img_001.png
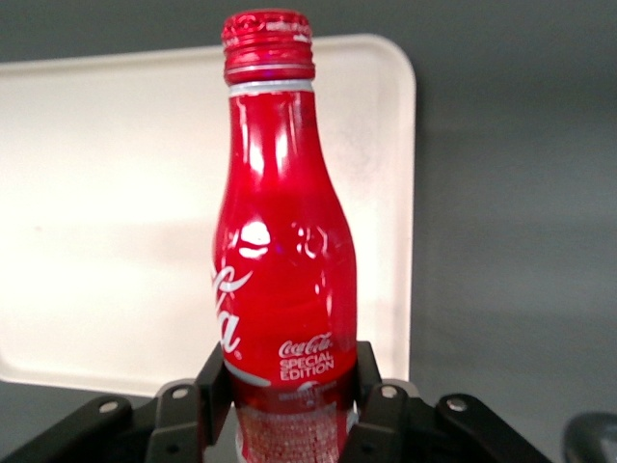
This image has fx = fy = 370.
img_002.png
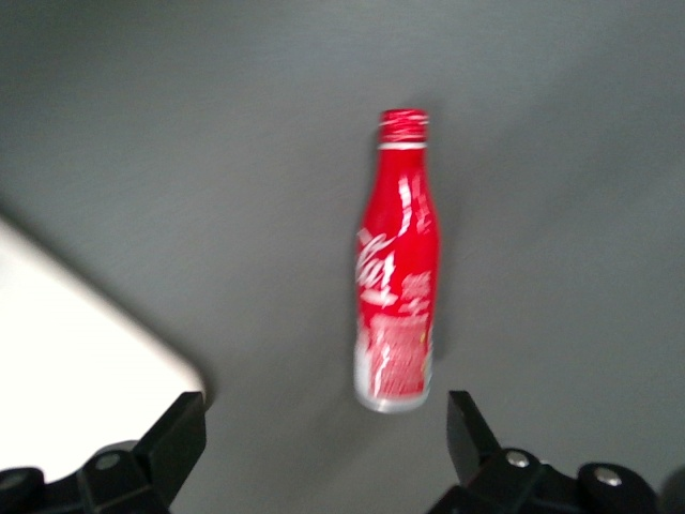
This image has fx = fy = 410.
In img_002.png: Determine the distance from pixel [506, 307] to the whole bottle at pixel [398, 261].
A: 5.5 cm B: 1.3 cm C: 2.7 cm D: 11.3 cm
D
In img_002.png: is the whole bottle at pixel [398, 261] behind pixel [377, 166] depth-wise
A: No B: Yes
A
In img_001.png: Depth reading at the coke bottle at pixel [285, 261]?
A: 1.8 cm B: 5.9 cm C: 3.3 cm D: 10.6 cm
D
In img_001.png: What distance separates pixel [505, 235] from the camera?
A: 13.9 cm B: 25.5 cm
B
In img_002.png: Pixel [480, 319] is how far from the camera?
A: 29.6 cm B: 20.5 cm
A
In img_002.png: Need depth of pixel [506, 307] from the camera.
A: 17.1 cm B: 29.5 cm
B
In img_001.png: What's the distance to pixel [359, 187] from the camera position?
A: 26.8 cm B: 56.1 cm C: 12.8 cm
A
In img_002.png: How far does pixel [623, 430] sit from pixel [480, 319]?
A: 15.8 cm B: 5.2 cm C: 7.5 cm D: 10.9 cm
A
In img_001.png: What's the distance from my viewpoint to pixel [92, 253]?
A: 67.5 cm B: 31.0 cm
B
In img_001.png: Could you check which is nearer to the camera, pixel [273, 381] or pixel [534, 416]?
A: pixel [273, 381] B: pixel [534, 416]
A
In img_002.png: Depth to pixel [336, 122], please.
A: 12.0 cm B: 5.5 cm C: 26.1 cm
C
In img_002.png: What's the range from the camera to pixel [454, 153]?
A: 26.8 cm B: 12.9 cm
A
